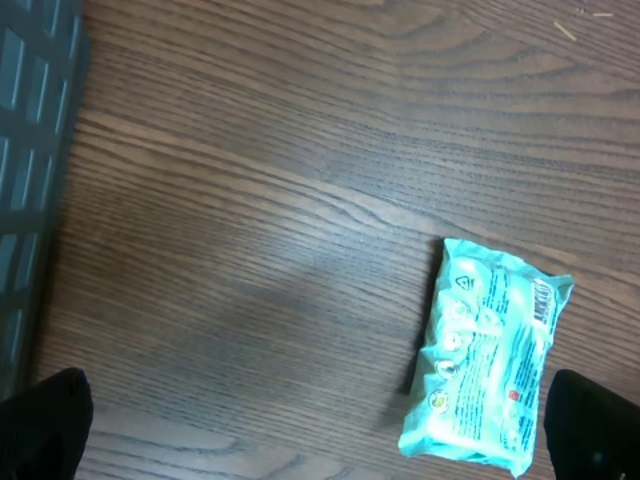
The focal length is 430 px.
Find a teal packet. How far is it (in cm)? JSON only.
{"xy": [499, 302], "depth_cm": 25.0}
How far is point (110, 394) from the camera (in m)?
0.255
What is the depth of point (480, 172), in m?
0.274
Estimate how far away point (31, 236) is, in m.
0.221
